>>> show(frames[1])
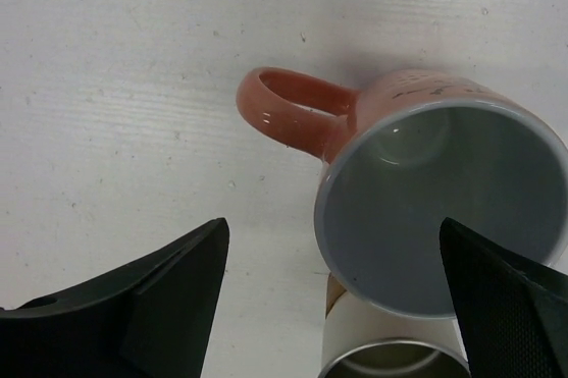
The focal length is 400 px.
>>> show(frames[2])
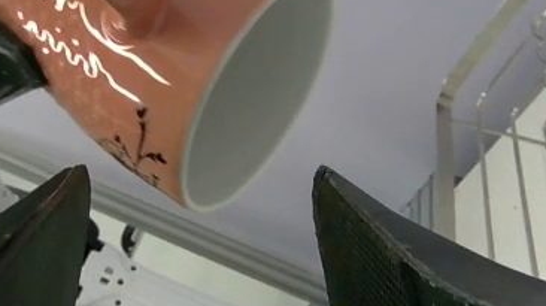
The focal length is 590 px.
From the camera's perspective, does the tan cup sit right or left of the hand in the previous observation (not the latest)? right
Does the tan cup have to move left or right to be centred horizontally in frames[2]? right
